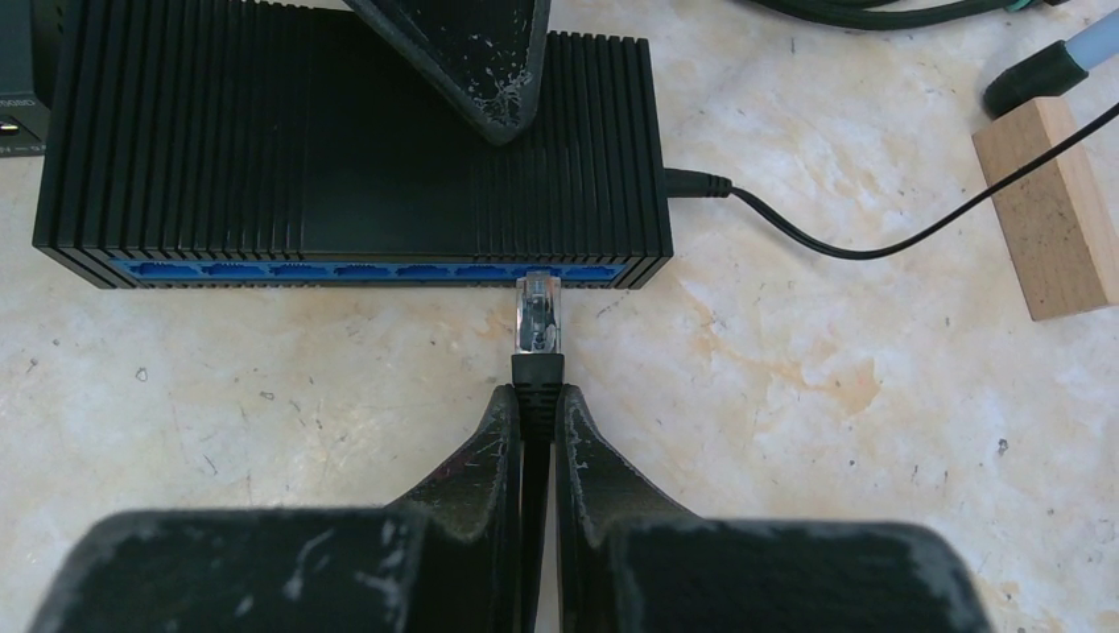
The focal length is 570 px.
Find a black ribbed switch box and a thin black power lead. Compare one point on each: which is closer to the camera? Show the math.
Black ribbed switch box: pixel (265, 161), depth ≈ 12.9 cm
Thin black power lead: pixel (689, 183), depth ≈ 16.5 cm
Depths: 12.9 < 16.5
Closer: black ribbed switch box
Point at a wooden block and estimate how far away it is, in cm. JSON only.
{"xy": [1058, 230], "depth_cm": 19.2}
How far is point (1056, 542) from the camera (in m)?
0.183
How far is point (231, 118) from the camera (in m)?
0.130
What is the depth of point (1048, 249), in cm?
19.6
